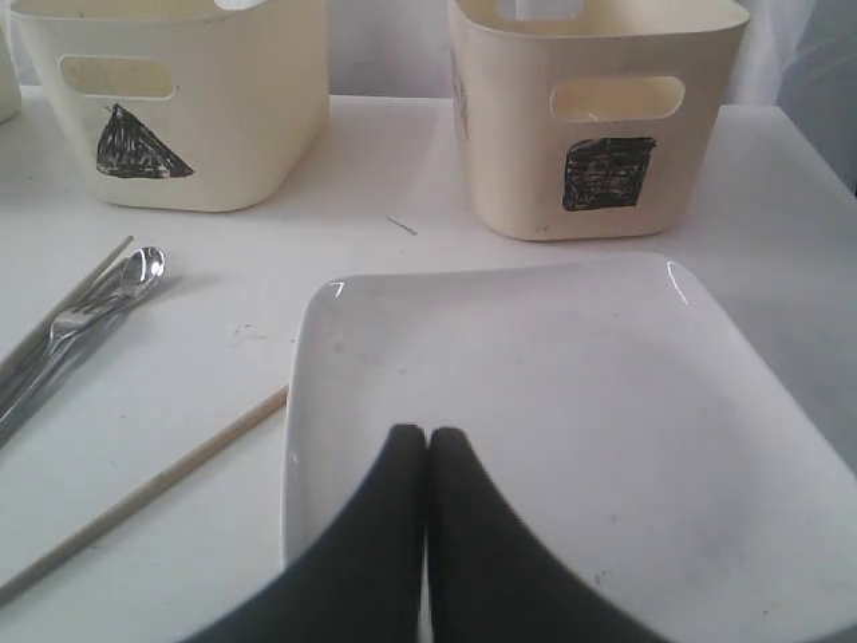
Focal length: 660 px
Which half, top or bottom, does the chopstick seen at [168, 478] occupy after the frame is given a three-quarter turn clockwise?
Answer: Bottom.
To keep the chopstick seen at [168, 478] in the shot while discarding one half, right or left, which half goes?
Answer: Right.
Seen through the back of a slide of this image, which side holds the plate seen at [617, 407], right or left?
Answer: Left.
